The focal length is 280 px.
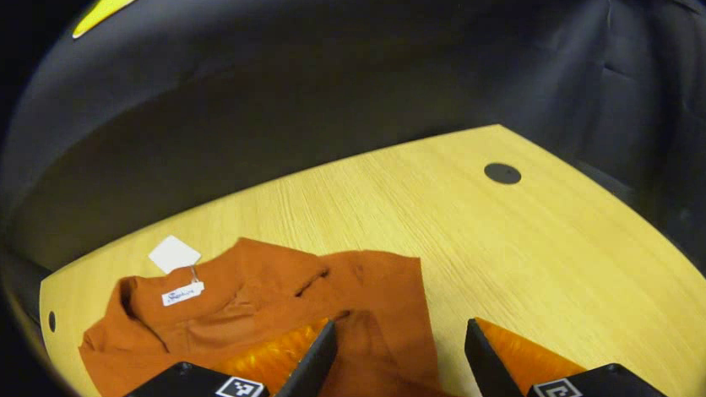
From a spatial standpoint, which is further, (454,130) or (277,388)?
(454,130)

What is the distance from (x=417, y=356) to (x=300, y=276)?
0.129 m

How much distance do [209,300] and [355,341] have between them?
15.3 cm

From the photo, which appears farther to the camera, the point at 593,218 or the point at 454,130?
the point at 454,130

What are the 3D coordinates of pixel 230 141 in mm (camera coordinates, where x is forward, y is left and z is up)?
(288, 145, 76)

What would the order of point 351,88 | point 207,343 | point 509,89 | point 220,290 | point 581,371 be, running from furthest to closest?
point 509,89 > point 351,88 > point 220,290 > point 207,343 > point 581,371

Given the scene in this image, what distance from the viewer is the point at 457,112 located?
0.379 metres

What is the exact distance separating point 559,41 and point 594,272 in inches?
18.82

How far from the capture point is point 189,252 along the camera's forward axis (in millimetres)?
288

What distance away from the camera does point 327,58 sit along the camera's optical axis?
0.261 metres

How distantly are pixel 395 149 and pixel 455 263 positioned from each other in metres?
0.218

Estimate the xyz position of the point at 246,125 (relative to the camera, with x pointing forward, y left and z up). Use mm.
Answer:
(282, 124, 94)

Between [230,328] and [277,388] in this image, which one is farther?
[230,328]

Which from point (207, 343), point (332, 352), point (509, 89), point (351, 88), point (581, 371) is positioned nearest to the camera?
point (581, 371)

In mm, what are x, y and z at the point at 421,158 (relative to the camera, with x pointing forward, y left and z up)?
(358, -93, 64)

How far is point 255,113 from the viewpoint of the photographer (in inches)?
10.89

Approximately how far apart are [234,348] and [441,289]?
0.617ft

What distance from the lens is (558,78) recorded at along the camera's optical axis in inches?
14.77

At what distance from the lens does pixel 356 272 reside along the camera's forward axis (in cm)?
23.3

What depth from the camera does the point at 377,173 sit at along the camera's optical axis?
345 mm

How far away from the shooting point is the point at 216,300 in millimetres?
222

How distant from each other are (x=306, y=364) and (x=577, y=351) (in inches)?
8.20

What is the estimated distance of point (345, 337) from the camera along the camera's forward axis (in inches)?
6.97
